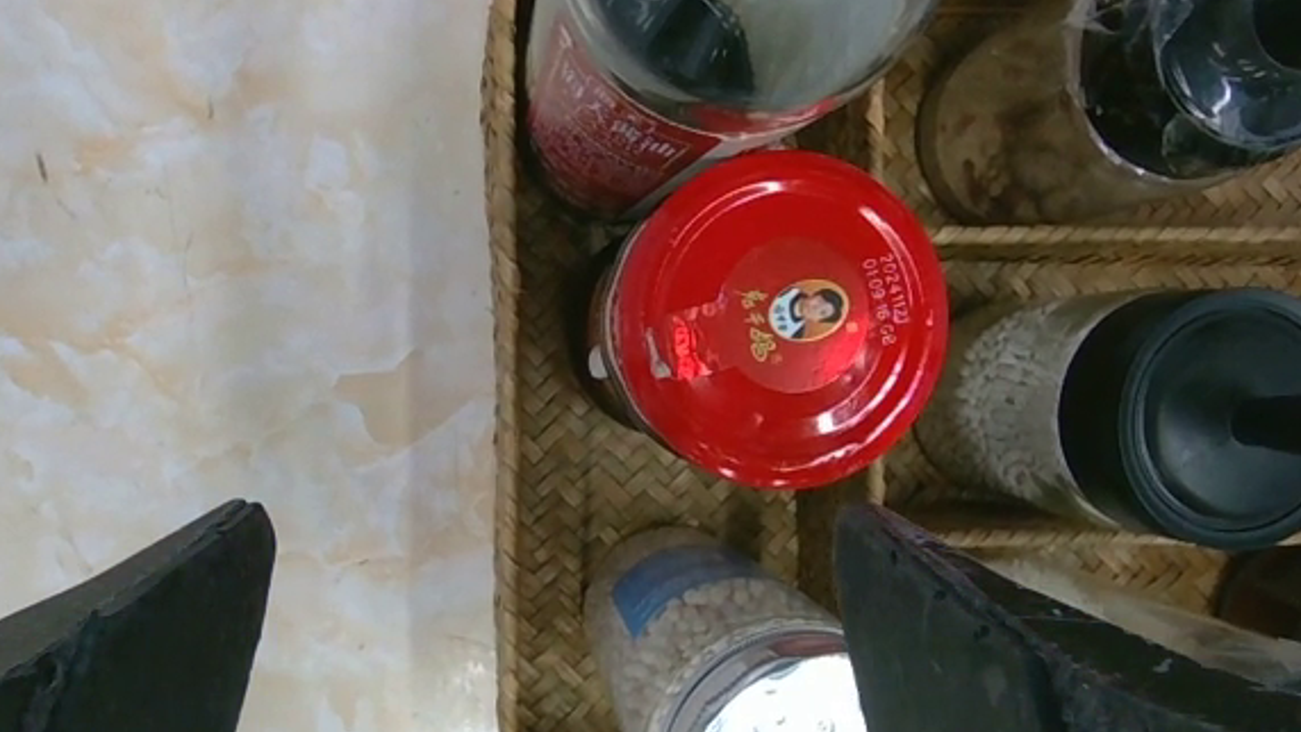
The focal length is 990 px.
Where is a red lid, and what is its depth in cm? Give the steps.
Position in the image: (776, 298)
Endpoints: (663, 439), (899, 203)
Apparent size = √((899 − 663)² + (439 − 203)²) = 334 px
True size ≈ 6.5 cm
Distance from the camera = focal length × true size / apparent size = 990 × 6.5 / 334 = 19.3 cm
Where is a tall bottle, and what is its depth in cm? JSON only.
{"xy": [1117, 103], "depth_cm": 23.5}
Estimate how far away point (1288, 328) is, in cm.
22.6
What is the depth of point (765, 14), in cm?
14.7
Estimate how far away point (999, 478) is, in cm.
29.5
